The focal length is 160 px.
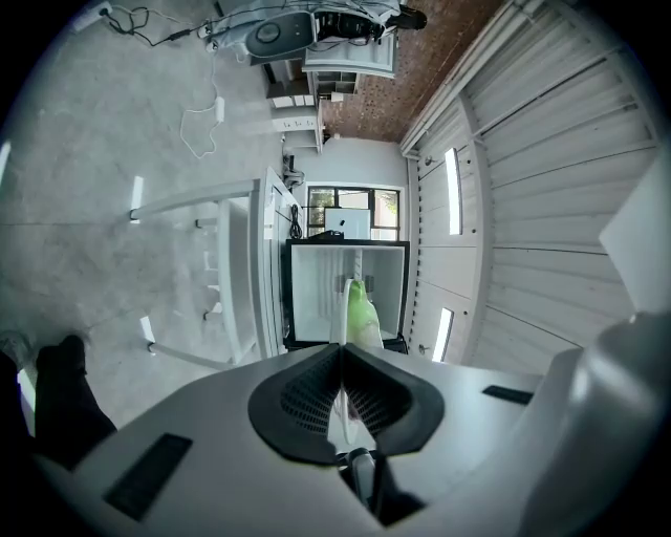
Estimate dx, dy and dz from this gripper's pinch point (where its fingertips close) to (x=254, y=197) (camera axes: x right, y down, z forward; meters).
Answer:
(-0.255, -0.258, 0.304)

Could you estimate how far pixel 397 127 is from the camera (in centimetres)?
257.1

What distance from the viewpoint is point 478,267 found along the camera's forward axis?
158.1cm

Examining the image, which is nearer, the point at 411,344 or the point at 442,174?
the point at 442,174

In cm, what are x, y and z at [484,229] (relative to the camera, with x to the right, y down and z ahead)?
(174.0, -44.9, 146.1)

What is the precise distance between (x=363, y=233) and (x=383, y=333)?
2784 mm

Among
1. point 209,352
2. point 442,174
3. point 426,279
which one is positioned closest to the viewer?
point 209,352

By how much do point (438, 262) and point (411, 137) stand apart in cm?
257.9

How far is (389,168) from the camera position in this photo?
3.199 m

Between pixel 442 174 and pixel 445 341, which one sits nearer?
pixel 445 341

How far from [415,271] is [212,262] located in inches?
144.48

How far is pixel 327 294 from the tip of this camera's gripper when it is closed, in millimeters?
699

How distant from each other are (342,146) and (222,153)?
110.37 inches

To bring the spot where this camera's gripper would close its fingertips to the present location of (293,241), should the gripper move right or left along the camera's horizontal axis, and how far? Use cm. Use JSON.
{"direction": "left", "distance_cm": 17.0}

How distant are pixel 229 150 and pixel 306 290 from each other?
158.4cm

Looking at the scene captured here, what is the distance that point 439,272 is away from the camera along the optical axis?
262.0 cm

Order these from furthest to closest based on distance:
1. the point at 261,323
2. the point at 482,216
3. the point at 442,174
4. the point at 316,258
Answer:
the point at 442,174
the point at 482,216
the point at 316,258
the point at 261,323

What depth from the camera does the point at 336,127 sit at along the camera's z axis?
2.695 metres

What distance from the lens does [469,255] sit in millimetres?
1905

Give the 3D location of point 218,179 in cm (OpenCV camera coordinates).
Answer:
(-105.9, -77.3, 110.5)

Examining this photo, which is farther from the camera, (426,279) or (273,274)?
(426,279)

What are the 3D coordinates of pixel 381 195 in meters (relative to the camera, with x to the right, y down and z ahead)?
(1.007, -1.679, 3.479)

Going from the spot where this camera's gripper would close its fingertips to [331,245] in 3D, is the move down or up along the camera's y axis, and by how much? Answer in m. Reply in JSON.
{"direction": "up", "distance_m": 0.128}

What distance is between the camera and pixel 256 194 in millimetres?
414

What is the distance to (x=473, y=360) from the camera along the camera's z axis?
1638mm

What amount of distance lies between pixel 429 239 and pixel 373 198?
154.7cm

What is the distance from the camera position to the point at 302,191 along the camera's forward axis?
10.209ft
